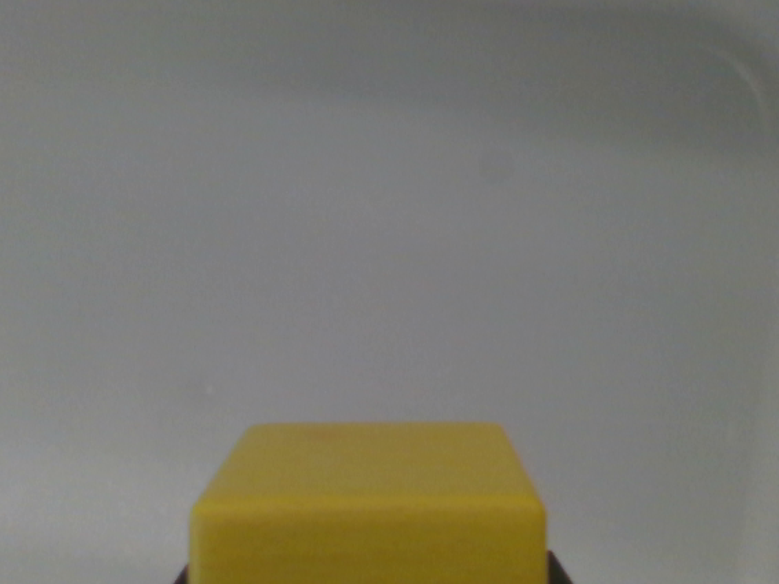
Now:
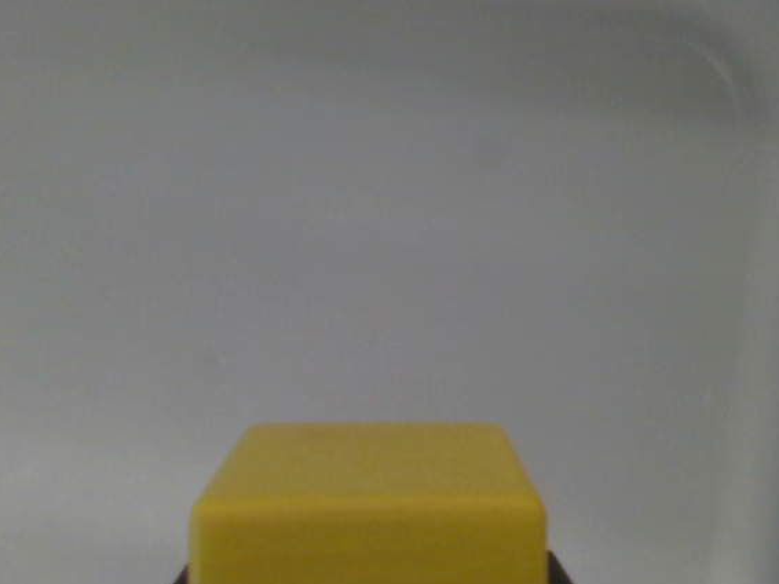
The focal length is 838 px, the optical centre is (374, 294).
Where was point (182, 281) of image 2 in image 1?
[165, 302]
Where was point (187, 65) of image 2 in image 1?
[171, 70]
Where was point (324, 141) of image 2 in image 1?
[318, 152]
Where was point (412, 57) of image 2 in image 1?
[413, 61]
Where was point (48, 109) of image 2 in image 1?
[21, 117]
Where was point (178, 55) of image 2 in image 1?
[161, 59]
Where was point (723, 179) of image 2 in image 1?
[750, 195]
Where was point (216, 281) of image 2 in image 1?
[202, 302]
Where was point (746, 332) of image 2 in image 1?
[775, 360]
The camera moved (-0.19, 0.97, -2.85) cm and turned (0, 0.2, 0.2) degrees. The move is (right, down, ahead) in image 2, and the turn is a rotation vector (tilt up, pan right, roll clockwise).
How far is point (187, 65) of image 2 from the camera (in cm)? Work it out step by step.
In image 1: (171, 70)
Lens distortion: small
Without the rotation = (171, 70) rotated by (0, -0.2, -0.2) degrees = (167, 71)
Disparity in x = 167 - 187 = -20 px
Pixels from centre = 167 - 374 = -207 px
Depth = (focal length × move right - pixels from centre × move ahead) / disparity = (838 × (-0.19) - (-207) × (-2.85)) / (-20) = (-159.22 - 589.95) / (-20) = -749.17 / (-20) = 37.5 cm
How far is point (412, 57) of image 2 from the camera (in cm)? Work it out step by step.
In image 1: (413, 61)
Lens distortion: small
Without the rotation = (413, 61) rotated by (0, -0.2, -0.2) degrees = (409, 61)
Disparity in y = 61 - 57 = 4 px, too small to triangulate
Estimated depth ≈ 37.9 cm
